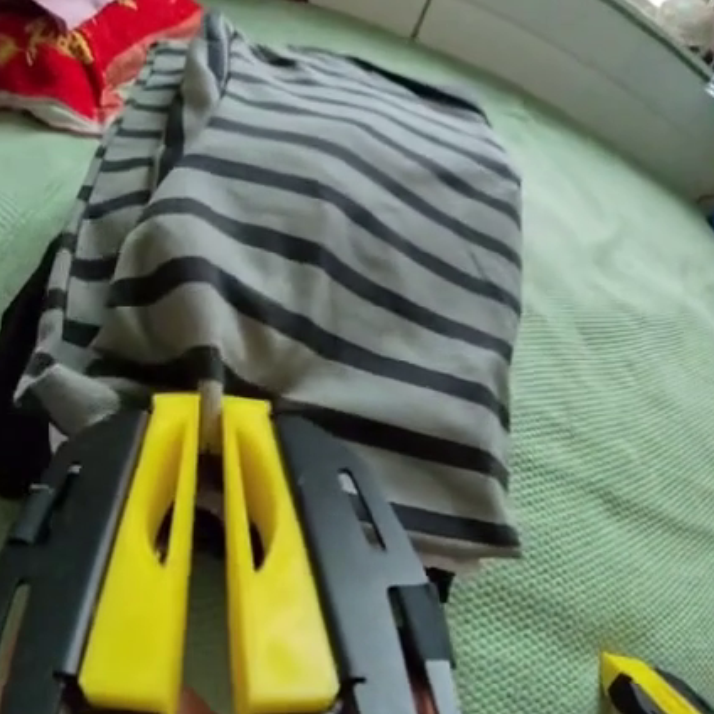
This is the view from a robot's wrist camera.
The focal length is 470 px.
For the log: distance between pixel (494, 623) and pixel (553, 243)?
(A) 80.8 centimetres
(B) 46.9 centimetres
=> (B)
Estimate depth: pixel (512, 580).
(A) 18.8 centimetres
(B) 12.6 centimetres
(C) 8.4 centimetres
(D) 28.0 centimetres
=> (D)
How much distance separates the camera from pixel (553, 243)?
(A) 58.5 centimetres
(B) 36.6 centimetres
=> (A)
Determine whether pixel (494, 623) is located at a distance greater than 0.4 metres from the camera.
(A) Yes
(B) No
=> (B)
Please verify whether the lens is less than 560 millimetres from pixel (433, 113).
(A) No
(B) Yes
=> (B)
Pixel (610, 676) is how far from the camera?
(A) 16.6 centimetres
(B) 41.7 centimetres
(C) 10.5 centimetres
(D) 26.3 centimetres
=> (D)
